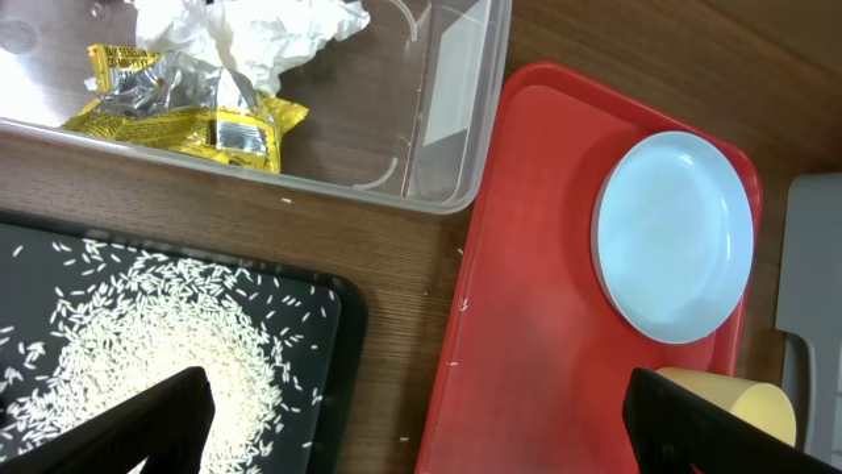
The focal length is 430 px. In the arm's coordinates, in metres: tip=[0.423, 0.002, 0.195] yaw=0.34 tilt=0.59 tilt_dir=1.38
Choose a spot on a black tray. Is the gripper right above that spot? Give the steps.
Black tray: at (28, 298)
Going straight down, the gripper lands at: (323, 299)
Gap right in the picture ~ -0.161 m
Gap up in the picture ~ 0.004 m
Picture right, in the arm's axes = (cos(yaw), sin(yaw)) = (cos(0.34), sin(0.34)) = (0.943, 0.333)
Picture up, in the arm's axes = (-sin(yaw), cos(yaw)) = (-0.333, 0.943)
Move = gap right * picture right + gap up * picture up = -0.161 * (0.943, 0.333) + 0.004 * (-0.333, 0.943) = (-0.153, -0.050) m
Goal = tip + move = (0.423, 0.002) + (-0.153, -0.050) = (0.270, -0.048) m
Length of the move = sqrt((-0.153)**2 + (-0.050)**2) = 0.161 m
Lined up (within 0.02 m)? 0.161 >= 0.02, so no
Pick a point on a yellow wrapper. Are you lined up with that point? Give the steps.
Yellow wrapper: at (182, 131)
Going straight down, the gripper lands at: (323, 299)
Gap right in the picture ~ -0.082 m
Gap up in the picture ~ 0.097 m
Picture right, in the arm's axes = (cos(yaw), sin(yaw)) = (cos(0.34), sin(0.34)) = (0.943, 0.333)
Picture up, in the arm's axes = (-sin(yaw), cos(yaw)) = (-0.333, 0.943)
Move = gap right * picture right + gap up * picture up = -0.082 * (0.943, 0.333) + 0.097 * (-0.333, 0.943) = (-0.110, 0.064) m
Goal = tip + move = (0.423, 0.002) + (-0.110, 0.064) = (0.313, 0.066) m
Length of the move = sqrt((-0.110)**2 + 0.064**2) = 0.127 m
Lined up (within 0.02 m)? 0.127 >= 0.02, so no
